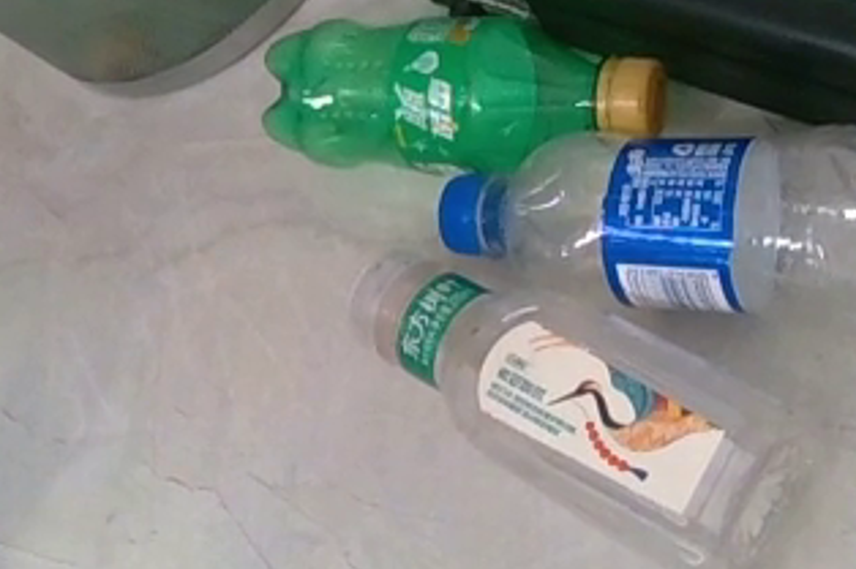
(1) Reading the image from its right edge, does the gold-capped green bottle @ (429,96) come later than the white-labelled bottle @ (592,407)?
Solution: yes
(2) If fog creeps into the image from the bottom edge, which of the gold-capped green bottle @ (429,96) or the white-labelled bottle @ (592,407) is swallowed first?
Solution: the white-labelled bottle
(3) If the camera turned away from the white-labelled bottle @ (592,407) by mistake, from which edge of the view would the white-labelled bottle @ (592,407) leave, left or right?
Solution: right
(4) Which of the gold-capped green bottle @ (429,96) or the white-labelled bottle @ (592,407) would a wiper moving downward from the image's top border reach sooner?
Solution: the gold-capped green bottle
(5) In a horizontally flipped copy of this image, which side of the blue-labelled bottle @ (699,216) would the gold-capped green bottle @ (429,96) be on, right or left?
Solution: right
